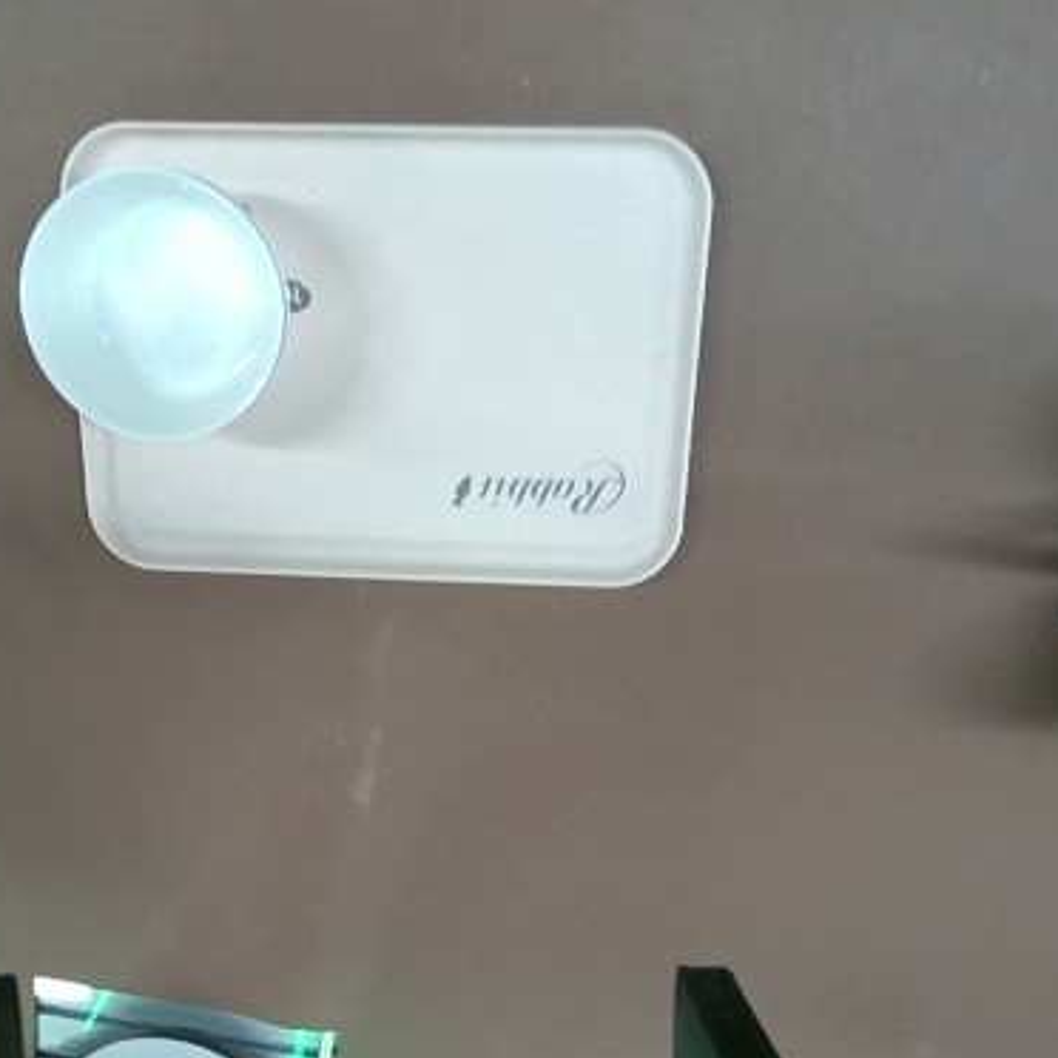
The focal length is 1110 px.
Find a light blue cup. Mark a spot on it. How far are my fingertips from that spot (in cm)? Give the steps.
Where the fingertips would meet: at (354, 992), depth ~ 16.4 cm
Light blue cup: at (152, 291), depth ~ 52.5 cm
Ahead = object depth - fingertip depth = 52.5 - 16.4 = 36.1 cm
Right of the fingertips ~ -11.9 cm
Down from the fingertips ~ -19.8 cm
Distance = sqrt(ahead**2 + right**2 + down**2) = sqrt(36.1**2 + (-11.9)**2 + (-19.8)**2) = 42.9 cm
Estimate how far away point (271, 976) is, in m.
0.676
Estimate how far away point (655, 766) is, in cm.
61.1
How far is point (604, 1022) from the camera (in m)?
0.670
